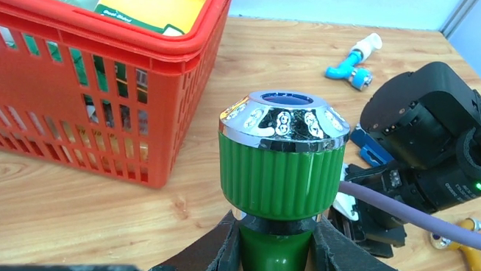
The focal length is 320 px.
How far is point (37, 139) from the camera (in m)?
0.330
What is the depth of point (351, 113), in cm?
58.5
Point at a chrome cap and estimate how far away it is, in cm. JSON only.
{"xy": [280, 121], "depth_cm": 8.0}
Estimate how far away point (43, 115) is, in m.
0.290
